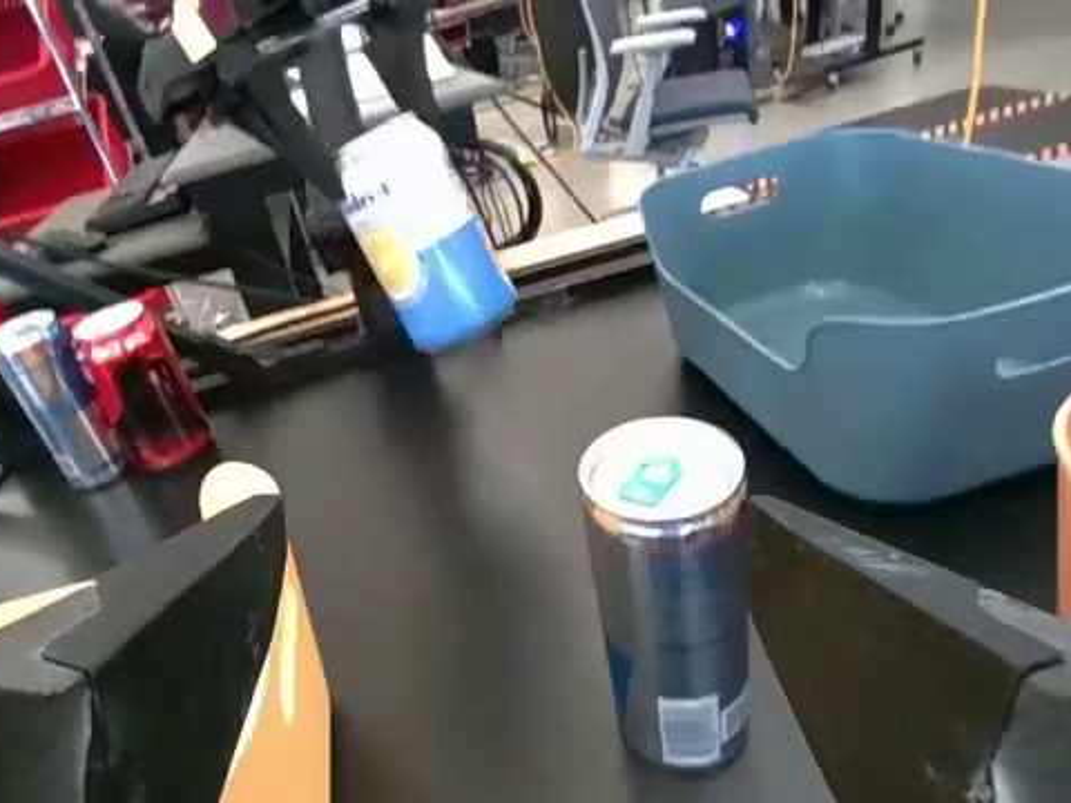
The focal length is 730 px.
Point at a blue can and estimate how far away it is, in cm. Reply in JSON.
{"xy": [418, 230], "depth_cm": 37.6}
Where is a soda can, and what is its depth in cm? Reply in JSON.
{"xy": [32, 349], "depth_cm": 51.8}
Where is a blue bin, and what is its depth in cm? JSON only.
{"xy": [904, 300], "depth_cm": 50.8}
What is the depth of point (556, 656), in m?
0.347
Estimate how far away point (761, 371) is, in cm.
39.7
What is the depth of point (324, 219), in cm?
58.7
